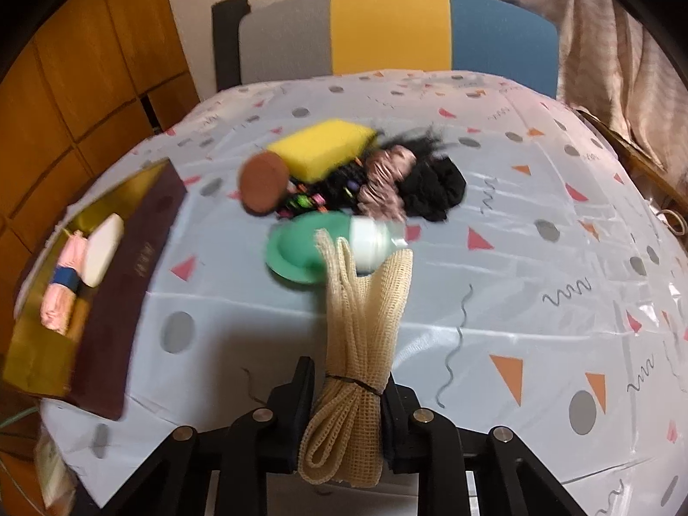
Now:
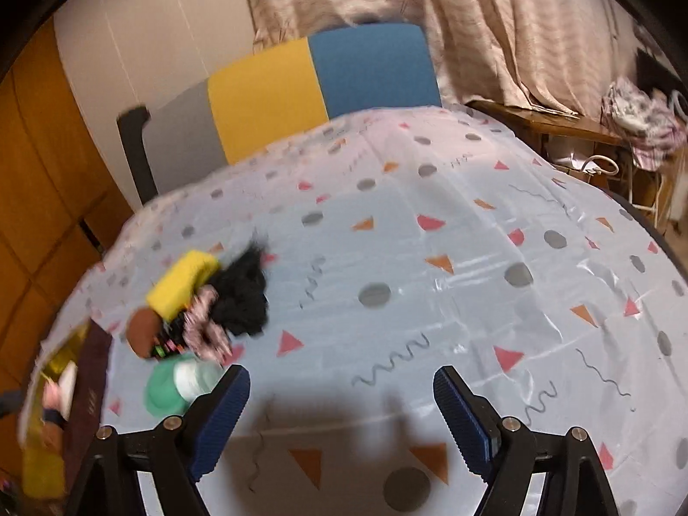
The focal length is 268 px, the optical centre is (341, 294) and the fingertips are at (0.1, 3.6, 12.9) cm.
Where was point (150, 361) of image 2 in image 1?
[263, 219]
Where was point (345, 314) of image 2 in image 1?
[526, 235]
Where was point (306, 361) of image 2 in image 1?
[499, 263]
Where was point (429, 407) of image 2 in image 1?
[596, 339]
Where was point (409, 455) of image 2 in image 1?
[585, 380]
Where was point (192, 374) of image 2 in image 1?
[378, 232]
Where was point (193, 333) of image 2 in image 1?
[385, 187]
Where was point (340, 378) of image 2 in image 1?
[532, 290]
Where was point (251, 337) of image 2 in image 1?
[430, 223]
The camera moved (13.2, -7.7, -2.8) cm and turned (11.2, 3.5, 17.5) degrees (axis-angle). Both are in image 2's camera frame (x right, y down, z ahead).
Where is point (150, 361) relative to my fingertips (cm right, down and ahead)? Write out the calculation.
Same point in image 1: (263, 219)
Lens distortion: too large to triangulate
Depth by eye ≈ 24.9 cm
Right of the camera ≈ -22.4 cm
Down from the camera ≈ 7.9 cm
Offset = (right, down, depth) - fingertips = (-22.4, 7.9, 24.9) - (0.1, 3.6, 12.9) = (-22.5, 4.3, 12.0) cm
Would the fingertips close on that exact spot? no
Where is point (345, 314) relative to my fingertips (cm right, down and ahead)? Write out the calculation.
Same point in image 1: (526, 235)
Lens distortion: too large to triangulate
Depth by eye ≈ 23.9 cm
Right of the camera = (x - centre x) × depth / focal length = (345 - 341) × 23.9 / 268 = 0.4 cm
Down from the camera = (y - centre y) × depth / focal length = (314 - 294) × 23.9 / 268 = 1.8 cm
Offset = (right, down, depth) - fingertips = (0.4, 1.8, 23.9) - (0.1, 3.6, 12.9) = (0.3, -1.8, 11.0) cm
Would the fingertips close on that exact spot? no
